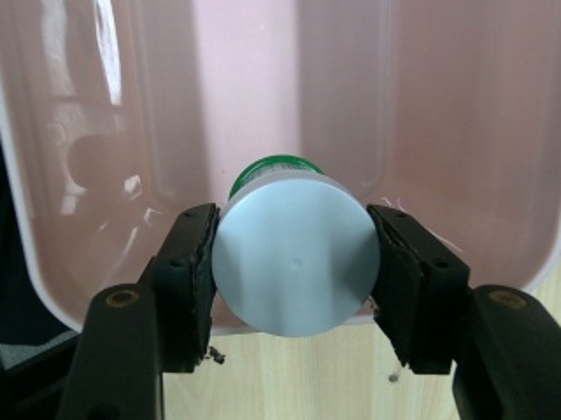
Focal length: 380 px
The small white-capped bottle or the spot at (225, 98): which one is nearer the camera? the small white-capped bottle
